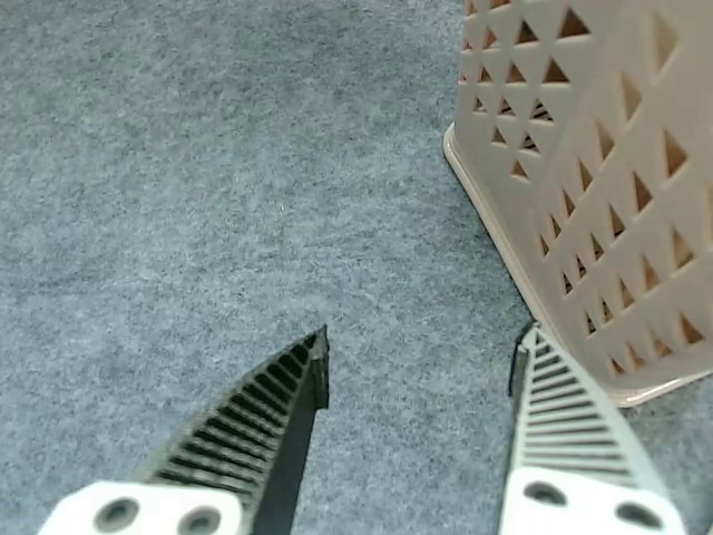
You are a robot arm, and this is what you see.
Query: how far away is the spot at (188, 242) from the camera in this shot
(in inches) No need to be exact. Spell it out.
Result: Nine inches
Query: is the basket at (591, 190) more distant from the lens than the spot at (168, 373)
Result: No
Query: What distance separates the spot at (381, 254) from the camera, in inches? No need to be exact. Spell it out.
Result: Nine inches
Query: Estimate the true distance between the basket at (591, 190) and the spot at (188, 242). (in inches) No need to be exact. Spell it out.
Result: Seven inches
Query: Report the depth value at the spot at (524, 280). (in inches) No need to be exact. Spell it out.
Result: Eight inches
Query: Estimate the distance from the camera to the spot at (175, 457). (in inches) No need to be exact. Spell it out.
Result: Three inches
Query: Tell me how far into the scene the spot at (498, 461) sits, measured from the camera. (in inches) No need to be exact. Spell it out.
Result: Seven inches
